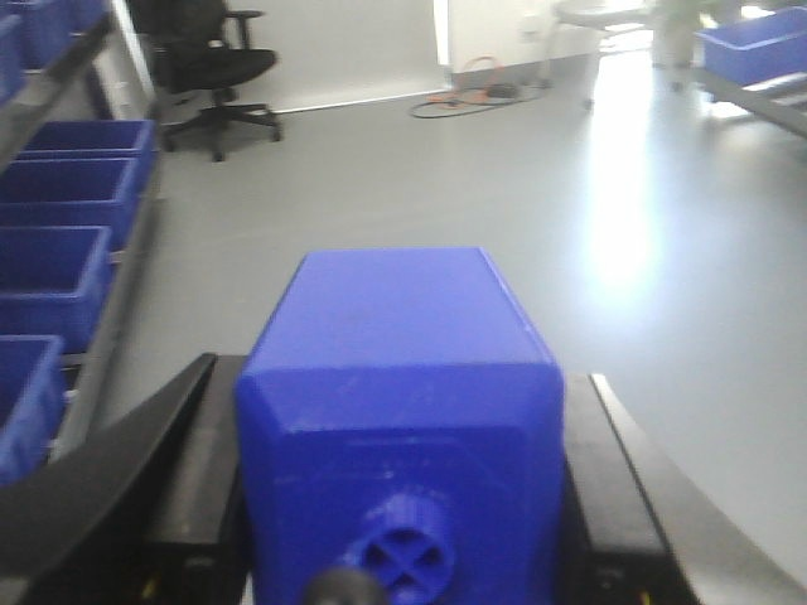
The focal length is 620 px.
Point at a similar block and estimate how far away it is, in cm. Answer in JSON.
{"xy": [399, 391], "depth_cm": 8.1}
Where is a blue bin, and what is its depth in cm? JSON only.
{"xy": [32, 383], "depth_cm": 118.6}
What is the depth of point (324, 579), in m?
0.074
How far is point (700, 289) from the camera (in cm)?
179.1
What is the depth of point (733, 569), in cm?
6.9
